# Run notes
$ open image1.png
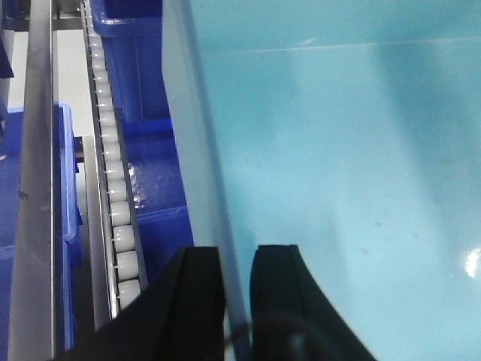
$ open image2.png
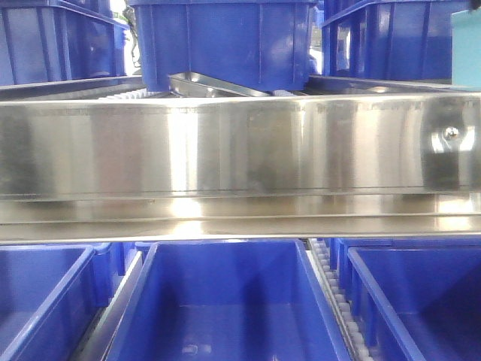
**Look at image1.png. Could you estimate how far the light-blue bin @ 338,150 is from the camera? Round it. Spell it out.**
Twenty-two centimetres

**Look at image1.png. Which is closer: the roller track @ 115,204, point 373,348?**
Point 373,348

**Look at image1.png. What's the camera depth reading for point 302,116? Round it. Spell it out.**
Twenty-three centimetres

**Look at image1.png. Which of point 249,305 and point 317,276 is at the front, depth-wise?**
Point 249,305

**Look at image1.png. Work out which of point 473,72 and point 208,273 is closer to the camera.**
Point 208,273

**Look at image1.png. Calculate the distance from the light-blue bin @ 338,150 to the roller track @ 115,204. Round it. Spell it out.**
Thirty-four centimetres

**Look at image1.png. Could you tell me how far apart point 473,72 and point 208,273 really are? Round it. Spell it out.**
Twenty-five centimetres

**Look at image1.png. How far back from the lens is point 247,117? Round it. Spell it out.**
Twenty-three centimetres

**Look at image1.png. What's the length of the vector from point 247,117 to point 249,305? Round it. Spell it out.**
Fifteen centimetres

